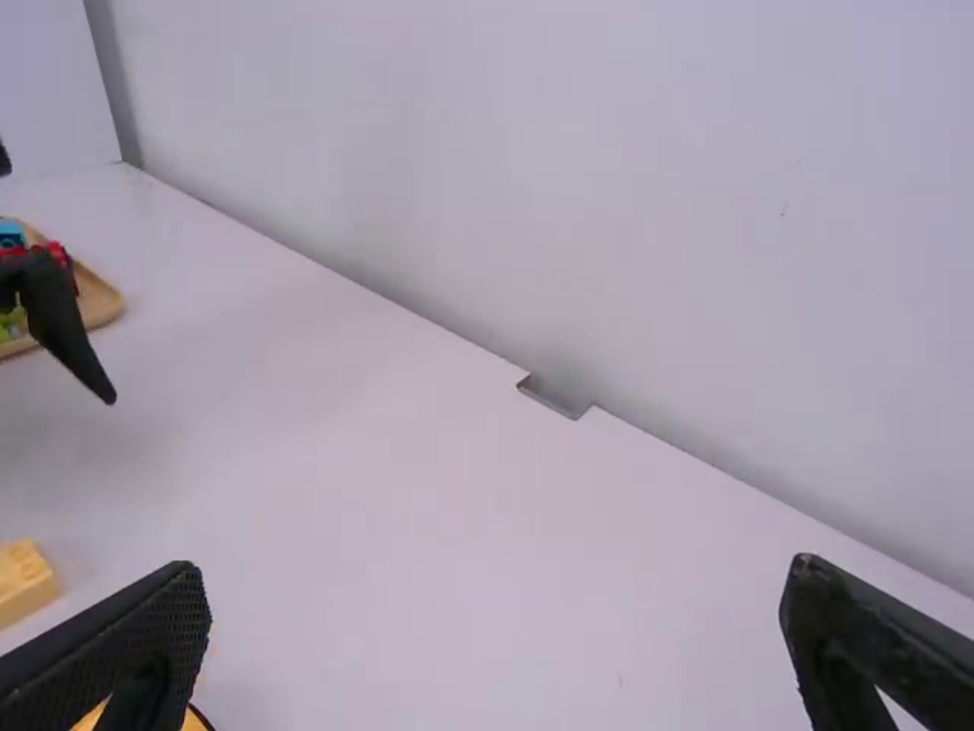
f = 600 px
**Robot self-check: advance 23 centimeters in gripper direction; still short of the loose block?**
No

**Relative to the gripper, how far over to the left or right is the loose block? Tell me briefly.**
Looks like 25 centimeters left.

